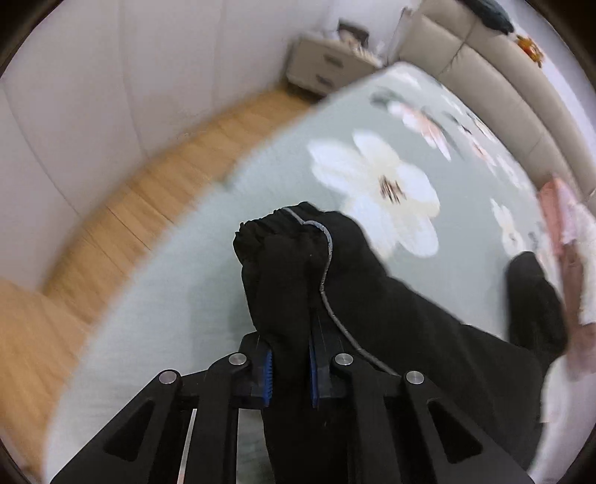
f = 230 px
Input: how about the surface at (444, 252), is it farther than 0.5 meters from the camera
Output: No
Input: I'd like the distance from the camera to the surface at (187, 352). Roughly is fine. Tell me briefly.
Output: Around 0.15 meters.
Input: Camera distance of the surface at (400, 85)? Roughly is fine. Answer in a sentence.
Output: It's about 0.58 meters away.
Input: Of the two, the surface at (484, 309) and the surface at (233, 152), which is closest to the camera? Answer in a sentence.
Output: The closer one is the surface at (484, 309).
